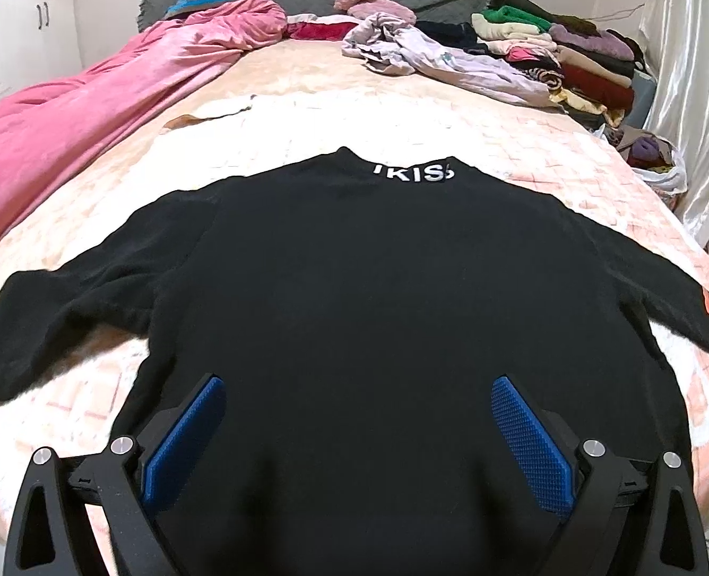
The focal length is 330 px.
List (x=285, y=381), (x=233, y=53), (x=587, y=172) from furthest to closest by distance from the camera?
(x=233, y=53) > (x=587, y=172) > (x=285, y=381)

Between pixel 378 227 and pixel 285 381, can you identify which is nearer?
pixel 285 381

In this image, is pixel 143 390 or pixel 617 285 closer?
pixel 143 390

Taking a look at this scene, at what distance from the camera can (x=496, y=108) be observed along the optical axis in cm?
61.4

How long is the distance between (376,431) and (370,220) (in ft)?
0.563

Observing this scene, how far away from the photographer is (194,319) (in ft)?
0.633

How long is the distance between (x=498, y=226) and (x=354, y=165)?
155 millimetres

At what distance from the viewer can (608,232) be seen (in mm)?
306

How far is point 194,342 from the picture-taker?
18.3 cm

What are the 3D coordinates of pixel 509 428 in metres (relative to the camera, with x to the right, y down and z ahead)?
(0.054, 0.049, 0.097)

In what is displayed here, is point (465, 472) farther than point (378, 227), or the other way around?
point (378, 227)

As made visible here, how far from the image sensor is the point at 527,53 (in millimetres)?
1123

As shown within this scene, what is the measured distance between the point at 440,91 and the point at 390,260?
61.9 cm

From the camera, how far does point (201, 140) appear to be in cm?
40.3

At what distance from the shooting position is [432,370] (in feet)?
0.610

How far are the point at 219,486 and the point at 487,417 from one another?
0.151 meters

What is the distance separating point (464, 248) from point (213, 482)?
244 mm

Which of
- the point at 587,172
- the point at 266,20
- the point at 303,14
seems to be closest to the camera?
the point at 587,172

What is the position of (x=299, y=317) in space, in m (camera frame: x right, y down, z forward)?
(-0.035, 0.019, 0.204)

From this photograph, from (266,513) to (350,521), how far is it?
0.041 meters

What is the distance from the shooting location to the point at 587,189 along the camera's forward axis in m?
0.386

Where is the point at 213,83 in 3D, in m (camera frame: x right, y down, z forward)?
(-0.367, -0.529, 0.668)

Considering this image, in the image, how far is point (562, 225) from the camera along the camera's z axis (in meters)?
0.290
